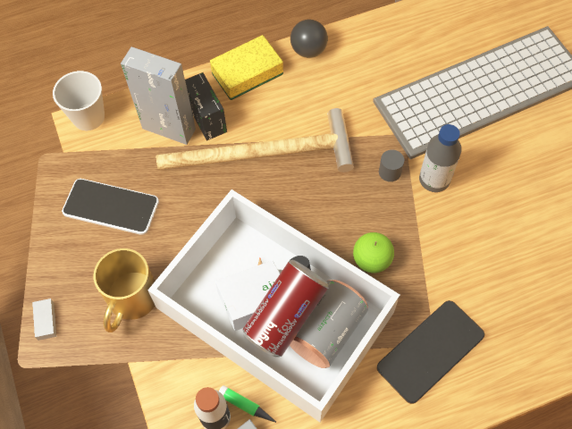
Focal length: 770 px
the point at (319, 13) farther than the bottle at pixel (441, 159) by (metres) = 1.24
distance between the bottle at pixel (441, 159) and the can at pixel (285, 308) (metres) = 0.34
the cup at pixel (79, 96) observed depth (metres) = 1.32
